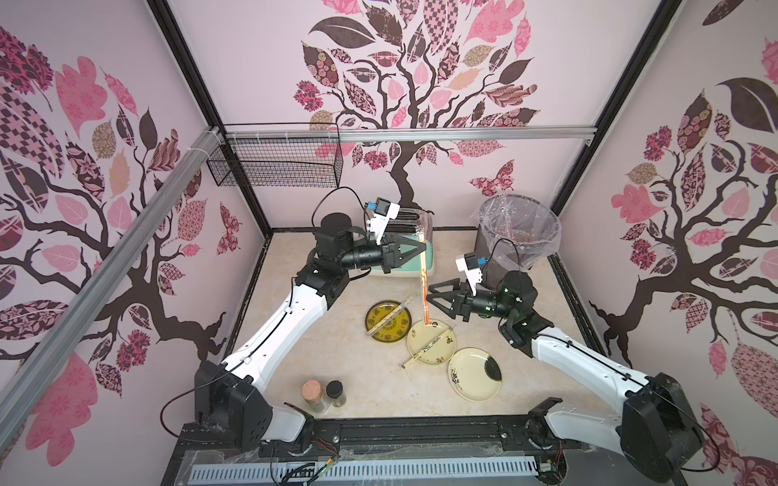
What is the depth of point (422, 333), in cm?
92.2
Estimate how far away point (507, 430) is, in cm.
75.8
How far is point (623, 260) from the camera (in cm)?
84.7
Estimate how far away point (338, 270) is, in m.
0.58
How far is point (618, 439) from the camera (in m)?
0.48
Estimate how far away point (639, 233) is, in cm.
81.4
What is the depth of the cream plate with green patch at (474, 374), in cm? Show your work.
Edge pixels: (447, 374), (501, 374)
Real size ≈ 15.4 cm
Size in the image = 501 − 447 = 54 px
Focal length ≈ 290 px
Depth = focal length × real size / size in the image = 290 × 15.4 / 54 = 82.7 cm
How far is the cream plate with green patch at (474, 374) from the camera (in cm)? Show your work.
Edge pixels: (474, 347), (474, 401)
Real size ≈ 14.9 cm
Size in the image = 401 − 347 = 54 px
Depth = focal length × real size / size in the image = 290 × 14.9 / 54 = 80.0 cm
